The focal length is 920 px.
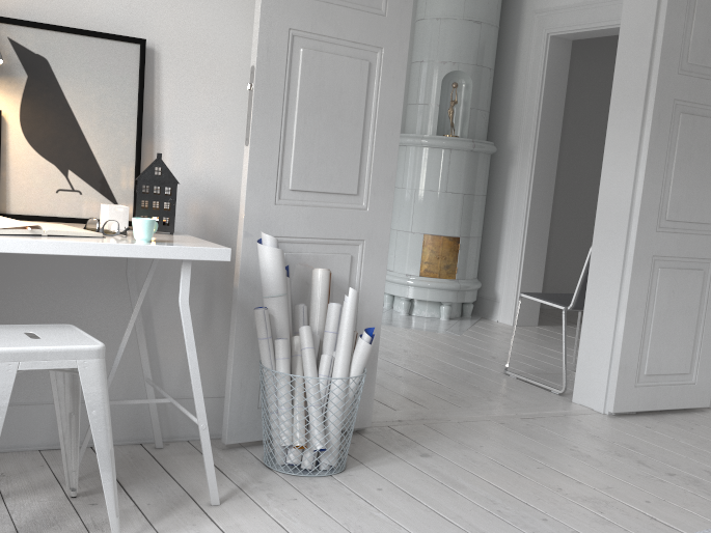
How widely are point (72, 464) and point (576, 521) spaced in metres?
1.56

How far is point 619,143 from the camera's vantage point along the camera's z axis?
434 cm

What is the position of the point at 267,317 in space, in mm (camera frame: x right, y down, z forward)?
(-296, 173, 3083)

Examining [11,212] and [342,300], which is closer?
[11,212]

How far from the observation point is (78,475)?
2.66m

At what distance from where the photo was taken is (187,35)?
10.4 ft

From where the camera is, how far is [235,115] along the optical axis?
10.7ft

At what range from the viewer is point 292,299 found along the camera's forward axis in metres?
3.34

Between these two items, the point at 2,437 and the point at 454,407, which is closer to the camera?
the point at 2,437

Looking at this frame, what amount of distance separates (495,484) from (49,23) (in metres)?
2.12

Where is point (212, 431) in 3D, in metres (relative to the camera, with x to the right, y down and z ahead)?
(-0.53, 0.61, 3.39)

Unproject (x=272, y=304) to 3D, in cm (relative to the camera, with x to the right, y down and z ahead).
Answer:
(-28, 13, 314)

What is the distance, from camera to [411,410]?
409 centimetres

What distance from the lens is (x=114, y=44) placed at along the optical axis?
3.00 meters

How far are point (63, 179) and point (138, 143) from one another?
27 centimetres

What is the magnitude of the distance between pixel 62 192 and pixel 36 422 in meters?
0.79

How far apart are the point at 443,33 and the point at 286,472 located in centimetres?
438

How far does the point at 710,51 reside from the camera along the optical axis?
428cm

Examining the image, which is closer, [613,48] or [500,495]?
[500,495]

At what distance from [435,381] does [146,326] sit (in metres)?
1.93

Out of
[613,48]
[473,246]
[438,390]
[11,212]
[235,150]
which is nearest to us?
[11,212]

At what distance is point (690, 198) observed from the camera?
4.34m

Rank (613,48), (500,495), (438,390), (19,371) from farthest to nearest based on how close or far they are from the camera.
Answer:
(613,48)
(438,390)
(500,495)
(19,371)
